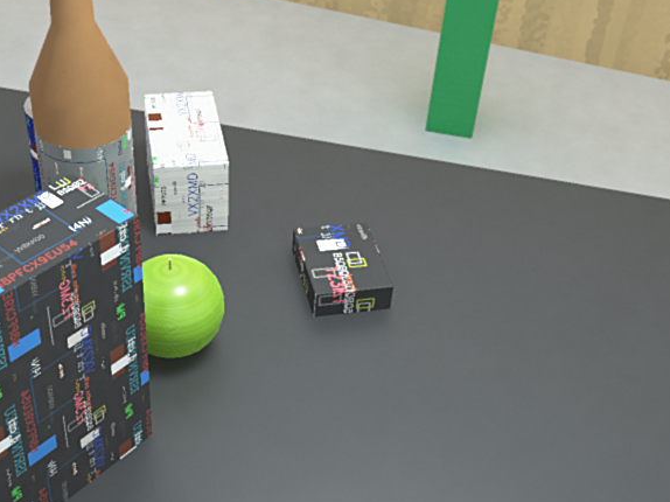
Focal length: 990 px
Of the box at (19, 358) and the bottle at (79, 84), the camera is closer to the box.
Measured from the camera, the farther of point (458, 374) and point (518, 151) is point (518, 151).
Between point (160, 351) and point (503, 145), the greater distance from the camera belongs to point (503, 145).
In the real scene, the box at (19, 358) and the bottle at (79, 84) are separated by 23.9 centimetres, point to point.
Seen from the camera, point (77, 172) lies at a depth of 76.7 centimetres.
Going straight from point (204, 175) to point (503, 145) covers 191.9 centimetres.
